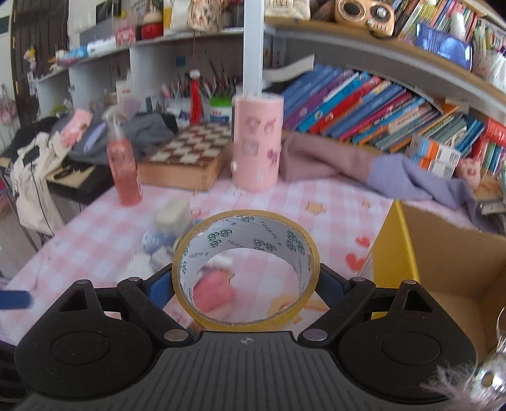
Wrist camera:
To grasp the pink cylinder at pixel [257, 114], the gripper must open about 3.1 inches.
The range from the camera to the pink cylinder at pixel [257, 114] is 13.4 inches.
